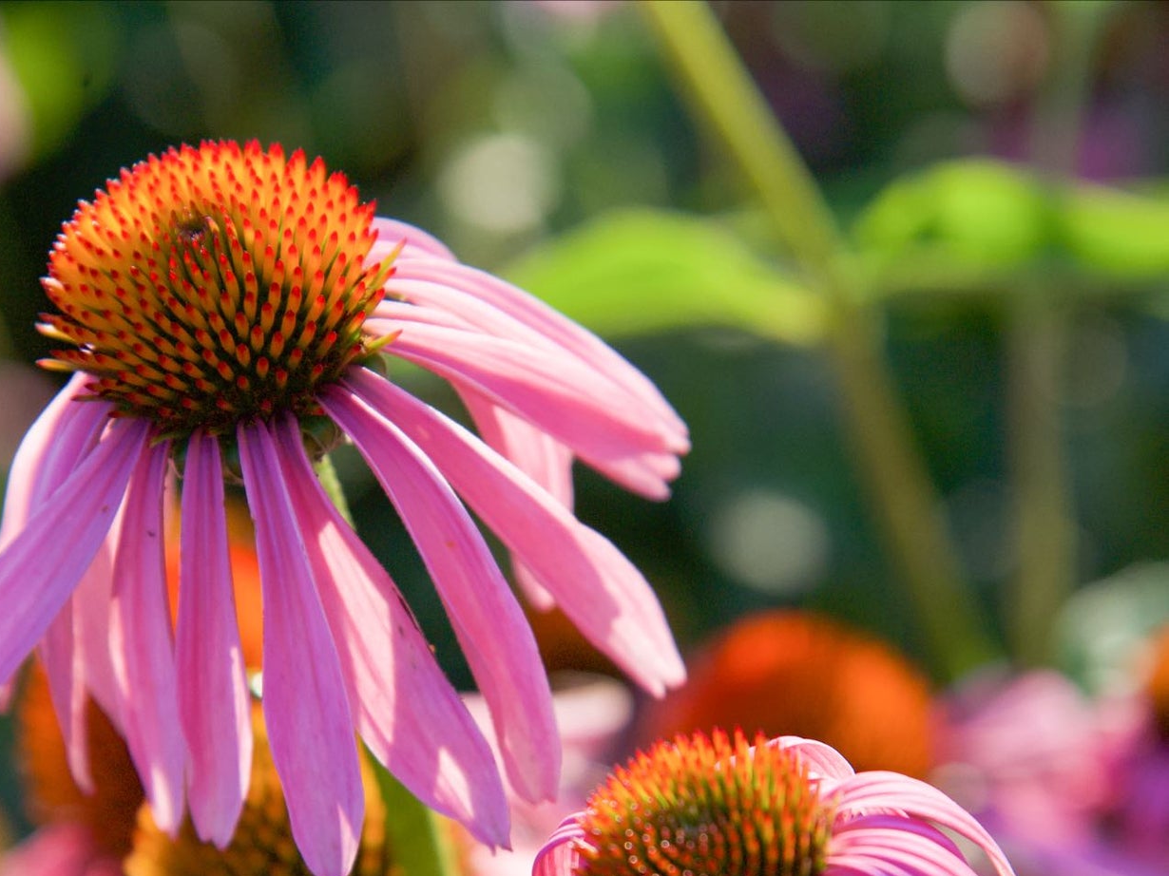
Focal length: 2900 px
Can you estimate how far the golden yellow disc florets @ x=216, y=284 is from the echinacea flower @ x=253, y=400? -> Somewhere around 0.5 inches.
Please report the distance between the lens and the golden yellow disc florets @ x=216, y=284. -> Looks like 11.2 inches.
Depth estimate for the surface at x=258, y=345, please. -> About 10.8 inches from the camera.
